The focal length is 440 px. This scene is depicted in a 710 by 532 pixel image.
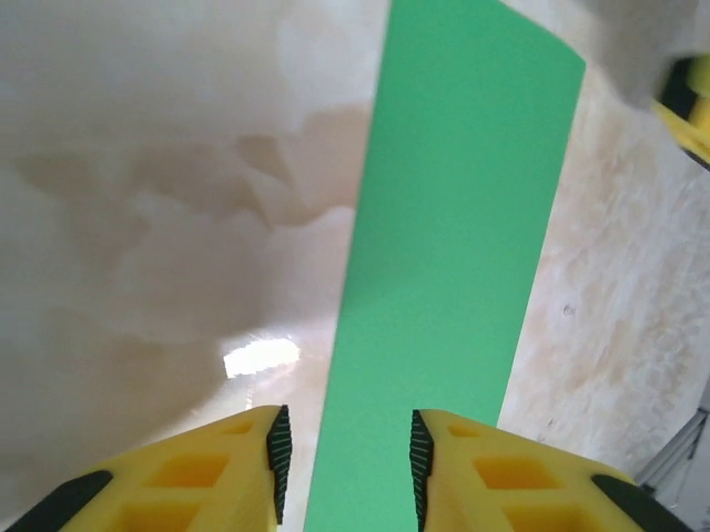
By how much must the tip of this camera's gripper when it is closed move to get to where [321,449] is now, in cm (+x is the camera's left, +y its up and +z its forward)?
(0.9, -1.8, 3.4)

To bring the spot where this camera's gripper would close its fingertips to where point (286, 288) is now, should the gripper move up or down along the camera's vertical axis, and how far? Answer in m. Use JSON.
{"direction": "up", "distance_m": 0.030}

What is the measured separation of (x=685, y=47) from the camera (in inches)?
8.30

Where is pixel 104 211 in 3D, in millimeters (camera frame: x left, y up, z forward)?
(43, 10, 76)

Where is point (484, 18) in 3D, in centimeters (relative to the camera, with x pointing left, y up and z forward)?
(-3.8, 7.0, 12.1)

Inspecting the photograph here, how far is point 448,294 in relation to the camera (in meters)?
0.146

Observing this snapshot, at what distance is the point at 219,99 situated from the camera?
8.3cm

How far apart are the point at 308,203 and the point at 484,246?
7.5cm

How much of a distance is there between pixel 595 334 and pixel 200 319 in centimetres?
22.7

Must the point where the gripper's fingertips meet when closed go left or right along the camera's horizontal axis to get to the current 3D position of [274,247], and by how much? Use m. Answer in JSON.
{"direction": "left", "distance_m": 0.017}

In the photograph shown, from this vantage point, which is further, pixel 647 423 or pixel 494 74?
pixel 647 423

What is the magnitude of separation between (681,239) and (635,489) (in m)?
0.307

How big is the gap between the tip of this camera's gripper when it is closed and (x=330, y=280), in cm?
3.7

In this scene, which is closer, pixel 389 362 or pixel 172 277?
pixel 172 277

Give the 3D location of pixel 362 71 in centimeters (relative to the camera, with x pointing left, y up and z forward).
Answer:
(-0.3, 4.6, 10.1)

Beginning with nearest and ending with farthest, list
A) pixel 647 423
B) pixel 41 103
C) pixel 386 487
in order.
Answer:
pixel 41 103
pixel 386 487
pixel 647 423

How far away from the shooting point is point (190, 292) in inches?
3.53

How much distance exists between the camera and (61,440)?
82 mm

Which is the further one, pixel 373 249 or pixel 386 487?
pixel 386 487

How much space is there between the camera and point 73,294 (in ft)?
0.251

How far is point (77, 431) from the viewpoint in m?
0.083

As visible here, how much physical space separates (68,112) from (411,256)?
0.090 metres

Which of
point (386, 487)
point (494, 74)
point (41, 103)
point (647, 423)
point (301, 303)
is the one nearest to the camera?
point (41, 103)

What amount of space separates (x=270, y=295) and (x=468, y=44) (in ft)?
0.286

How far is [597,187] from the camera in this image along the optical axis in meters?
0.193

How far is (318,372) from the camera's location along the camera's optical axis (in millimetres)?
119

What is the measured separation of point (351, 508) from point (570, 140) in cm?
15.7
